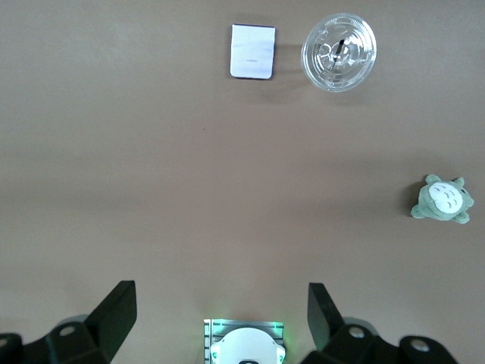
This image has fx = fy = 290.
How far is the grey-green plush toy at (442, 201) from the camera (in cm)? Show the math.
Real span ≈ 7.4 cm
Endpoints: (441, 220), (445, 181)
Span in pixels = √((445 - 441)² + (220 - 181)²) = 39 px
Depth = focal length · real span / span in pixels = 290 · 7.4 / 39 = 55.0 cm
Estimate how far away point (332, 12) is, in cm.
50.4
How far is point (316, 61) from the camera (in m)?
0.407
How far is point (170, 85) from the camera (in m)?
0.546
